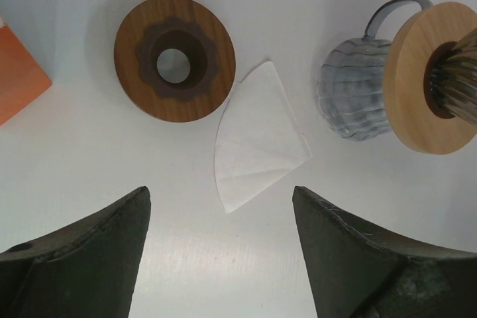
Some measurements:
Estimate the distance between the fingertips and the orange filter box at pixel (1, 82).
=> It's 0.125 m.
